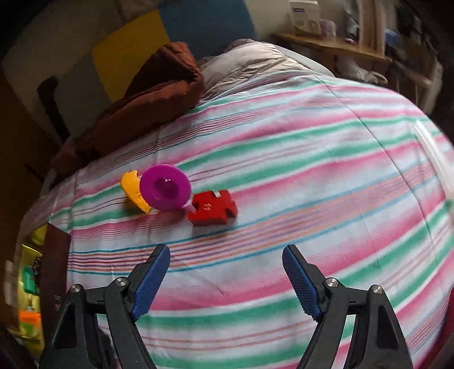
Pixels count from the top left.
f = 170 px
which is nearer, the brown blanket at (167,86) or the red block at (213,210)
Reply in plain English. The brown blanket at (167,86) and the red block at (213,210) differ in depth, and the closer of them is the red block.
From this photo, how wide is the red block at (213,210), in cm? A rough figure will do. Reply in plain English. The red block at (213,210) is approximately 4 cm in width.
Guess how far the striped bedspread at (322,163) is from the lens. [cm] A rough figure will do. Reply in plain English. The striped bedspread at (322,163) appears at a camera distance of 18 cm.
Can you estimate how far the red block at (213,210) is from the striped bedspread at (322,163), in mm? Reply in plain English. The actual distance between the striped bedspread at (322,163) and the red block at (213,210) is close to 134 mm.
